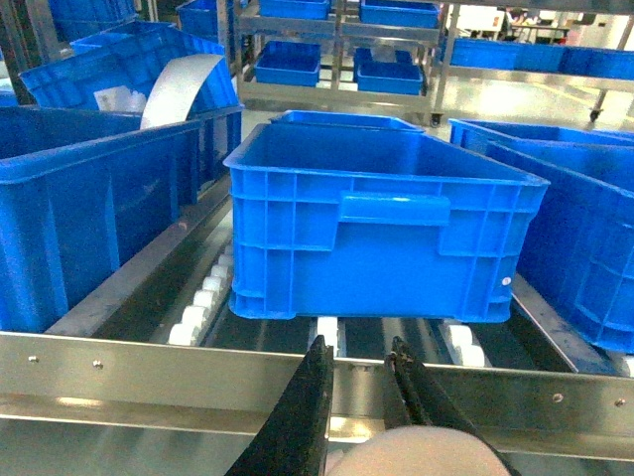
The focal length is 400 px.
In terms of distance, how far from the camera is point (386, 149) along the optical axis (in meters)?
0.792

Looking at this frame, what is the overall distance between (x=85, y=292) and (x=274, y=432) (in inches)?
16.95

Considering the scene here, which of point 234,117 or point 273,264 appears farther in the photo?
point 234,117

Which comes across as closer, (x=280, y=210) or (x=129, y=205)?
(x=280, y=210)

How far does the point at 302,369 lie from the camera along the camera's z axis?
8.5cm

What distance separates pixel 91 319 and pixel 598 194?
51.8 cm

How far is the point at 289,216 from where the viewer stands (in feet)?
1.226

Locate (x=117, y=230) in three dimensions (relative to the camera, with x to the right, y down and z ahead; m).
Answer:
(-0.238, -0.009, 0.479)

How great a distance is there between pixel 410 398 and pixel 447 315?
38.8 cm

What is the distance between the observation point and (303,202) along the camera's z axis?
1.206ft

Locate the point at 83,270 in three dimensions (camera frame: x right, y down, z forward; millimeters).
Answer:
(-245, 35, 421)

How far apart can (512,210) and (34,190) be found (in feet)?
1.402

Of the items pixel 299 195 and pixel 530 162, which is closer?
pixel 299 195

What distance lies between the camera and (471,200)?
0.374m

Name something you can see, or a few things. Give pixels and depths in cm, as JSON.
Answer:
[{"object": "white sheet", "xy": [178, 89], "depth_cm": 69.1}]

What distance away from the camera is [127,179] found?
1.605 feet

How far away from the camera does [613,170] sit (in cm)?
73.3

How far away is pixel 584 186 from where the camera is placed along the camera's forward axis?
41.9 cm
